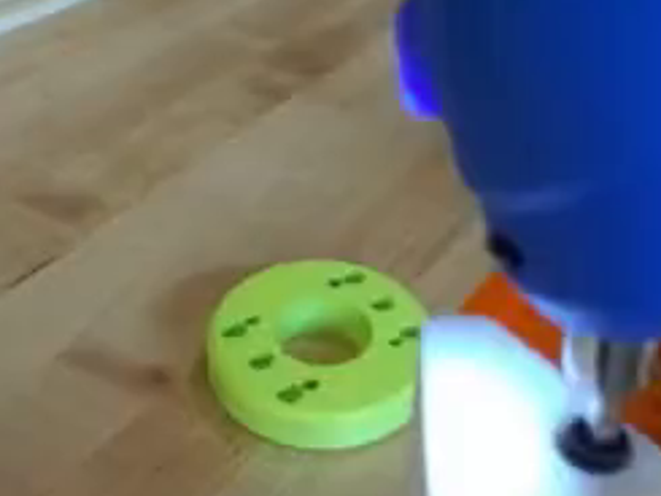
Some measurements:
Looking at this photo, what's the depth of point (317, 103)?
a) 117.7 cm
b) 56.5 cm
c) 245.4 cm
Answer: b
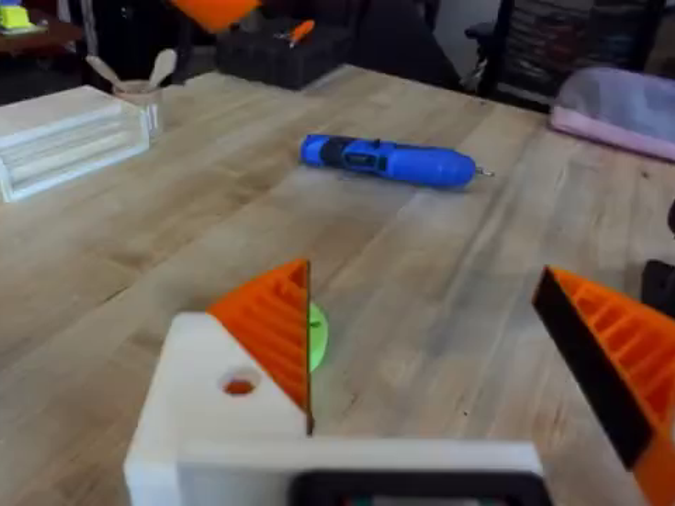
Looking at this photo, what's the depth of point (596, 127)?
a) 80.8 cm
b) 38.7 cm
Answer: a
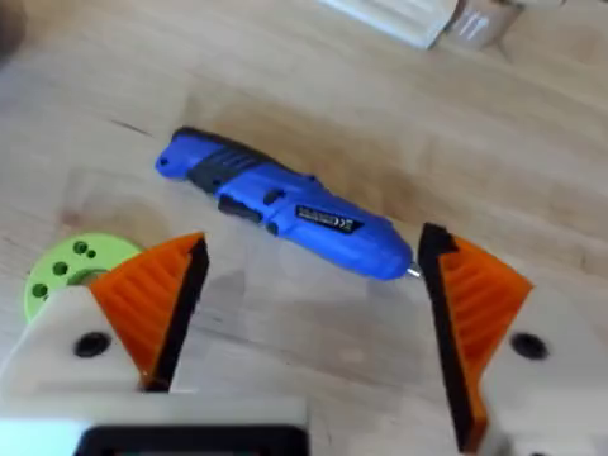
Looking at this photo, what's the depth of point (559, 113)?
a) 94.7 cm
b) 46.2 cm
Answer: b
